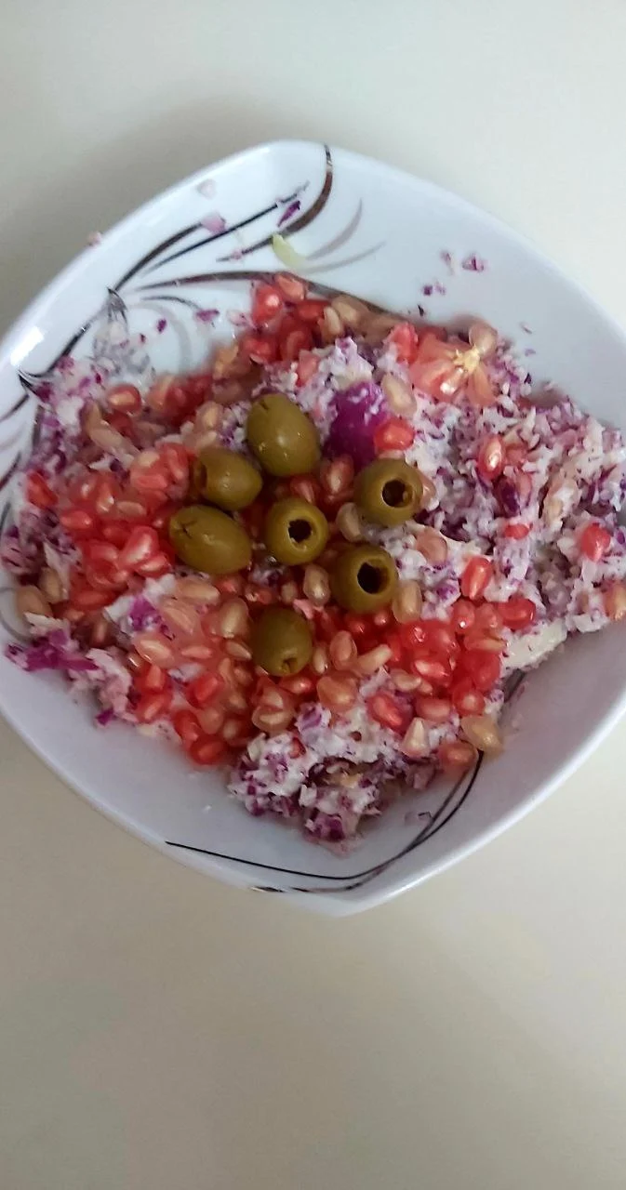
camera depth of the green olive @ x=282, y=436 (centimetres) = 34
